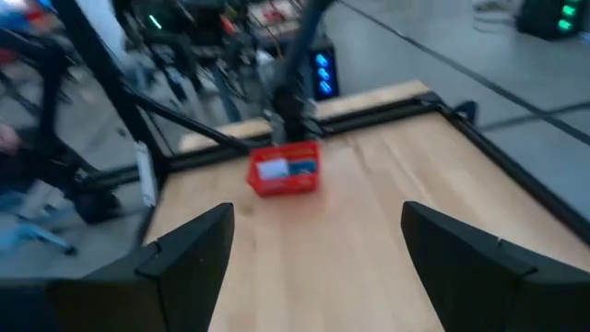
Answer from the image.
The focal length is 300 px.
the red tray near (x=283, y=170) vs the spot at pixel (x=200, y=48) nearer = the spot at pixel (x=200, y=48)
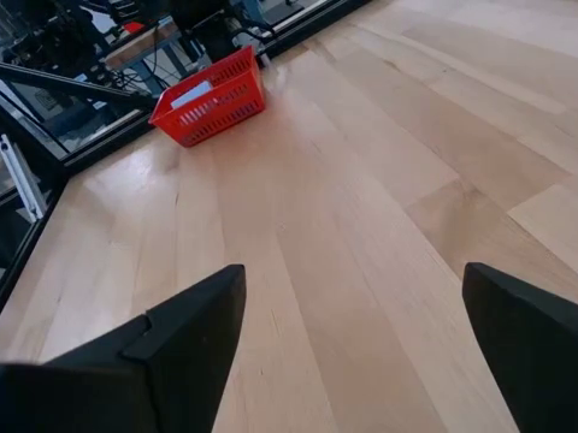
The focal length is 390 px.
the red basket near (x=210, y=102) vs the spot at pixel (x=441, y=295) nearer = the spot at pixel (x=441, y=295)
